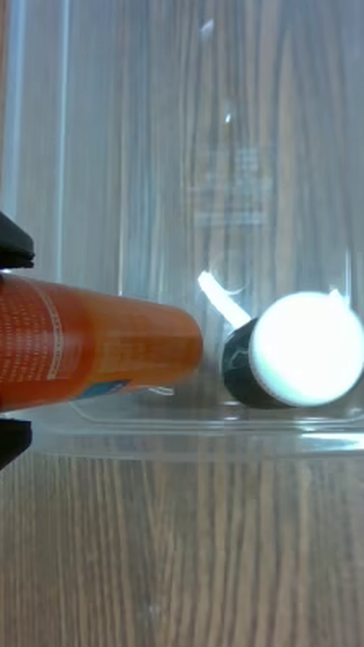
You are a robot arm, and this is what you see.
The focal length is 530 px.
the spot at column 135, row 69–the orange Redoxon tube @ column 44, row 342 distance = 23 cm.
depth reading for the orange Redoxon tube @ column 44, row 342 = 10 cm.
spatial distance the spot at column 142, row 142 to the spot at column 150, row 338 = 16 cm.
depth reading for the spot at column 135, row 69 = 28 cm.
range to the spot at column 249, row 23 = 27 cm.
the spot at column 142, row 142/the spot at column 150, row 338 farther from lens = The spot at column 142, row 142.
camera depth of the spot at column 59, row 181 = 28 cm.
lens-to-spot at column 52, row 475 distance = 25 cm.
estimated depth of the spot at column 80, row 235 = 27 cm.
